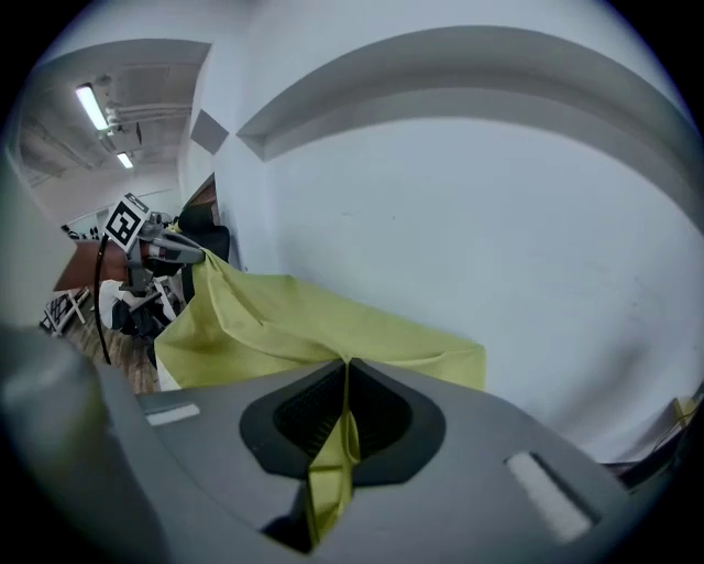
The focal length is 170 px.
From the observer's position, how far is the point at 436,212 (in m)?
0.397

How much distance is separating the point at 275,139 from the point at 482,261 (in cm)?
100.4

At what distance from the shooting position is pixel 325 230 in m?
0.659

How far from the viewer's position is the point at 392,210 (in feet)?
1.544

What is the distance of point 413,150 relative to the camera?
0.367 metres

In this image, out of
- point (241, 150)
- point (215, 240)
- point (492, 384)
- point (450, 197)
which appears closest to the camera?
point (450, 197)

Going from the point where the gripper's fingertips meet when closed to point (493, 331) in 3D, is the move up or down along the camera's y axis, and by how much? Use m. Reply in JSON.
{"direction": "down", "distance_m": 0.107}

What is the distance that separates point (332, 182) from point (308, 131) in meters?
0.259

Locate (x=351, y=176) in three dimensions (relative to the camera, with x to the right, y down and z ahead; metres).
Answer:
(-0.002, -0.336, 0.504)

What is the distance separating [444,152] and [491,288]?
373 millimetres

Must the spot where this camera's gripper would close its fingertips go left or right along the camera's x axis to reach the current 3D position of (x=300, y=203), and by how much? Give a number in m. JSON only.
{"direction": "left", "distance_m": 0.222}

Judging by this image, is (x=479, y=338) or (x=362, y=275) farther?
(x=362, y=275)

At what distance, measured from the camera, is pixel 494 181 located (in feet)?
0.931

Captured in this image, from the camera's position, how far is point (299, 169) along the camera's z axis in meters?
0.619

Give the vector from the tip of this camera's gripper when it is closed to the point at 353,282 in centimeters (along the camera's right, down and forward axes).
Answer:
(1.4, -3.2, 55.5)

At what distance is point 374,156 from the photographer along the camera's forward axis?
43.4 cm

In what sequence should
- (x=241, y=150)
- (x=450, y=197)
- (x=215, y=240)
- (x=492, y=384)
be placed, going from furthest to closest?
1. (x=215, y=240)
2. (x=241, y=150)
3. (x=492, y=384)
4. (x=450, y=197)

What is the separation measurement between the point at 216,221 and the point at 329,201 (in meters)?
0.724

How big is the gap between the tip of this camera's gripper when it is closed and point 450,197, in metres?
0.445

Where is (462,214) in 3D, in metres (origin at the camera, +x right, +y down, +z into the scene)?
(0.281, -0.160, 0.359)

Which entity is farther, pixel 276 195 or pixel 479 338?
pixel 276 195

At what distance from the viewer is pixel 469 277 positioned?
399mm

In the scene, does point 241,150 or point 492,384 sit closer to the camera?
point 492,384

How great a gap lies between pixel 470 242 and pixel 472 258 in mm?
42

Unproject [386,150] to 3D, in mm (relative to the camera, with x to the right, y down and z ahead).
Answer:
(101, -368, 406)

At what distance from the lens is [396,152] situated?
393 millimetres

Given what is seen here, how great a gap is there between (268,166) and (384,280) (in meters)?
0.837
